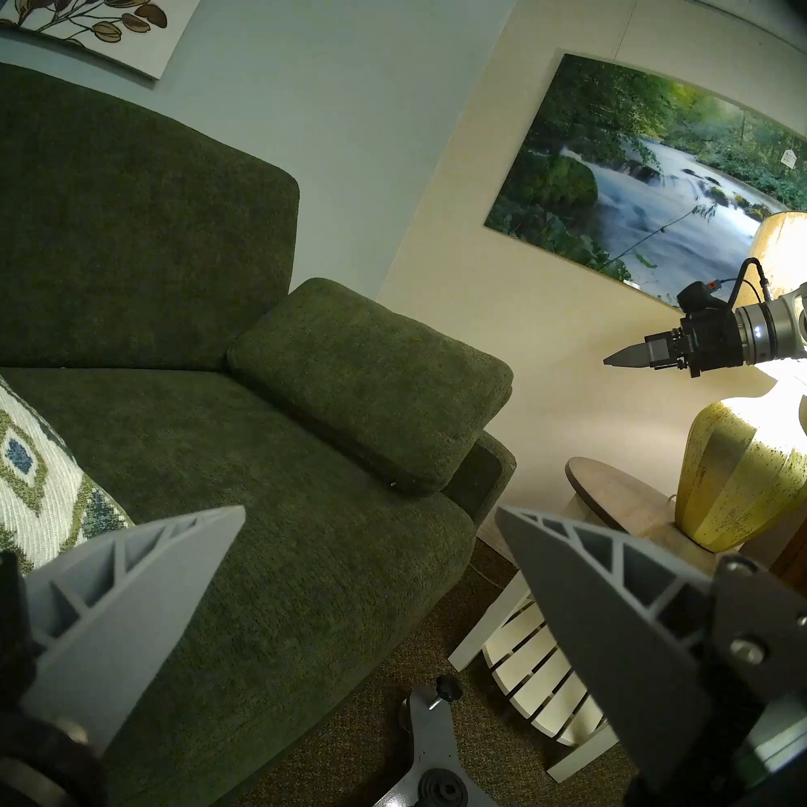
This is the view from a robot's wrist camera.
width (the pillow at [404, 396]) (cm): 25.8
